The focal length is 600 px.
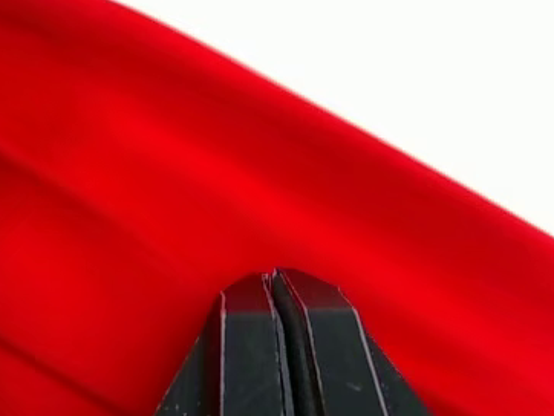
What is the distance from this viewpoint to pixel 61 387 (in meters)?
0.085

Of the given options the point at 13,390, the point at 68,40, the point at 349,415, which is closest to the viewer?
the point at 349,415

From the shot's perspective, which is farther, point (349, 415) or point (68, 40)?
point (68, 40)

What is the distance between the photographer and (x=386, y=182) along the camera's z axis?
0.379ft

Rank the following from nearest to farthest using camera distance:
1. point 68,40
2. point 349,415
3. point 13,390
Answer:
1. point 349,415
2. point 13,390
3. point 68,40

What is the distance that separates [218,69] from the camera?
0.398 ft

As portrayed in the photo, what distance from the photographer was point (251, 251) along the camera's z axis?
0.103 metres

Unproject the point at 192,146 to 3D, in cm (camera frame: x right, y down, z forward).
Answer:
(-1.6, -1.1, 11.1)

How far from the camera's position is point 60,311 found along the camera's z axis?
9.0 cm

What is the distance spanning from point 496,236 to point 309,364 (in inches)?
2.40

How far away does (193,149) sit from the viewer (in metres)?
0.111

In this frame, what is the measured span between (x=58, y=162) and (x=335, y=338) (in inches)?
2.39

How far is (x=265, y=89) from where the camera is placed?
0.121 meters

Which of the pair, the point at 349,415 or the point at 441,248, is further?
the point at 441,248

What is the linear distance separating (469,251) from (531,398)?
0.027m

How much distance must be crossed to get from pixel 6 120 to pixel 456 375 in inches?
3.50

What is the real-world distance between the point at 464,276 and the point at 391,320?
0.017 meters

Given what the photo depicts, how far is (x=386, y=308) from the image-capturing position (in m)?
0.103

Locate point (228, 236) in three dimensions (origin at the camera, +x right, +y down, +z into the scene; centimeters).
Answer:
(-0.8, 0.5, 10.3)

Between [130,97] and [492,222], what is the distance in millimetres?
71

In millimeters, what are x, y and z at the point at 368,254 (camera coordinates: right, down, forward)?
(16, 8, 107)

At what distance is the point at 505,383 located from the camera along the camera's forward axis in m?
0.099

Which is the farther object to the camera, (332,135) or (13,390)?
(332,135)
